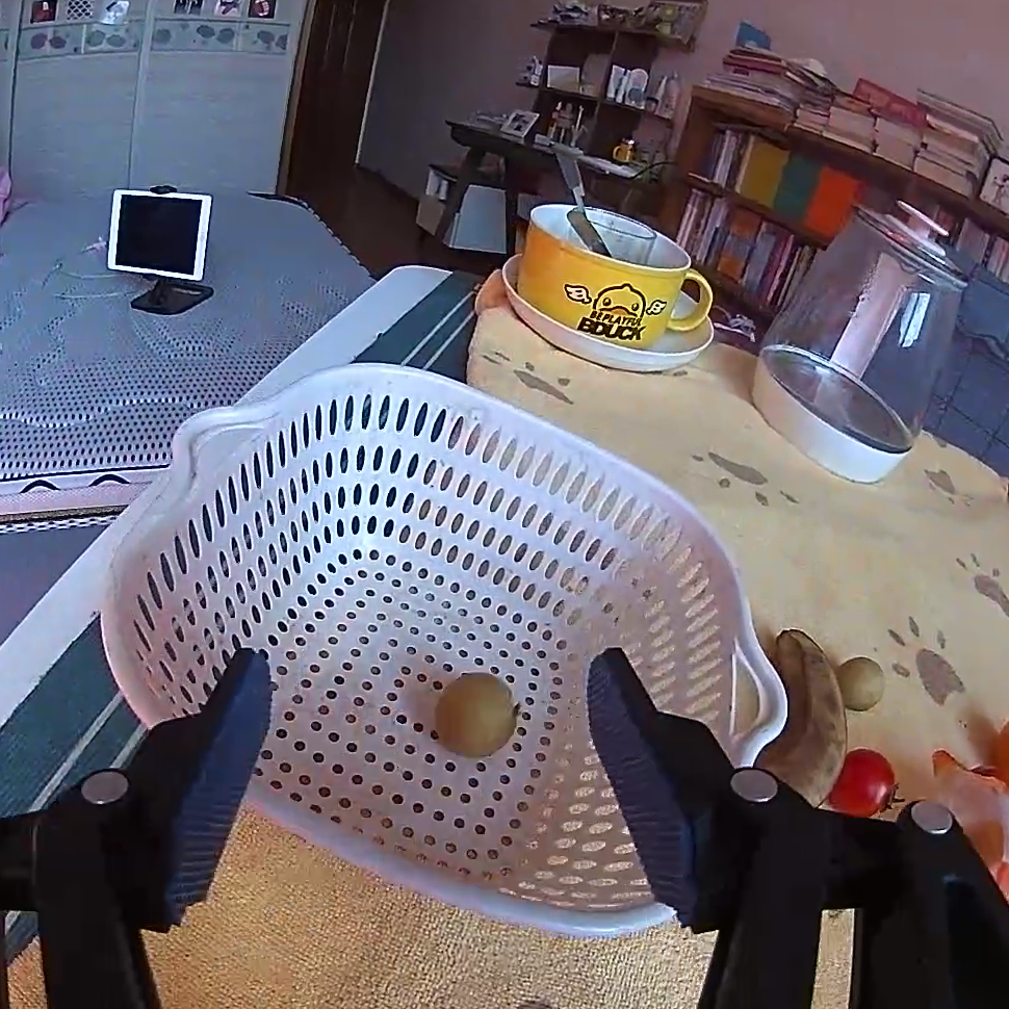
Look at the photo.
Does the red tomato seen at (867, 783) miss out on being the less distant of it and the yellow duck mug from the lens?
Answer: no
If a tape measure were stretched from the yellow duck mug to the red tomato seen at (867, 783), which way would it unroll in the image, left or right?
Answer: right
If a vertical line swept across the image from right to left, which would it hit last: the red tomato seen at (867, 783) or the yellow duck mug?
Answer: the yellow duck mug
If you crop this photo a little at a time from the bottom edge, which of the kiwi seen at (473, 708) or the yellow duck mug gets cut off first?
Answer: the kiwi
